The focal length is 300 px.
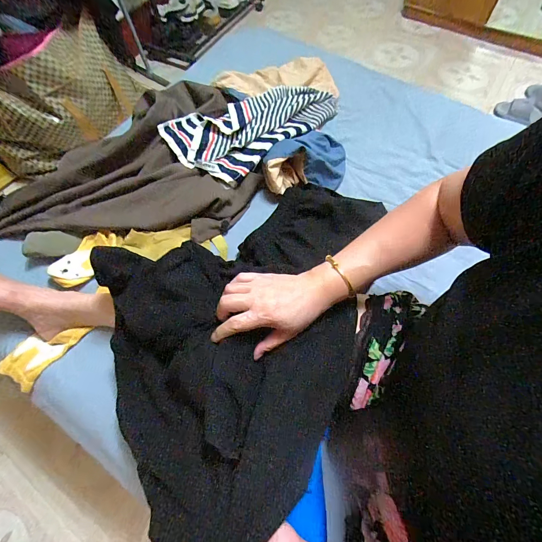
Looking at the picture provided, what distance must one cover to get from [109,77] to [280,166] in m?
1.095

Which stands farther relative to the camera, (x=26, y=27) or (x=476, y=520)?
(x=26, y=27)

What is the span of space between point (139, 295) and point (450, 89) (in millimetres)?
1959

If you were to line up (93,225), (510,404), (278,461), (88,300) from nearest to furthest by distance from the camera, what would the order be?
(510,404) < (278,461) < (88,300) < (93,225)

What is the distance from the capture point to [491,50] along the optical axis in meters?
1.788

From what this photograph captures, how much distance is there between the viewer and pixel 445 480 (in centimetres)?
34.8

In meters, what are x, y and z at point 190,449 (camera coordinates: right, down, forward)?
(-0.107, 0.237, 0.400)

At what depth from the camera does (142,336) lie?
46.3 centimetres

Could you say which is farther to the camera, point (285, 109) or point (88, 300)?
point (285, 109)

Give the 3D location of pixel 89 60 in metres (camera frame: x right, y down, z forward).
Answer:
(-0.721, -0.837, 1.199)

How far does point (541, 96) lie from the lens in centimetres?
150.6

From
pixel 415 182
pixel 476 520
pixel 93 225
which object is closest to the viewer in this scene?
pixel 476 520

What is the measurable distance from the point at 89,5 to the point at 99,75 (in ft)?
0.886

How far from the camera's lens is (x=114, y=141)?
67.7 cm

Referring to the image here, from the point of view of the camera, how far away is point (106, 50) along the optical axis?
128.4 cm

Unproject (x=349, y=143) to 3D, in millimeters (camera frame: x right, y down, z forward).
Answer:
(204, -332, 783)

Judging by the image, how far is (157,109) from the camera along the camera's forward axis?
0.706 meters

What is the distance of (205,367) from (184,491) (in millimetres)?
148

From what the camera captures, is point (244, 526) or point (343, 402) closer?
point (244, 526)

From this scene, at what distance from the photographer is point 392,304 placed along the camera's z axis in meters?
0.475

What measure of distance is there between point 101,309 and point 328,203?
510mm

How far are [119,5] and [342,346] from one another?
186.0cm

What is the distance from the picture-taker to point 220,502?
1.212 feet
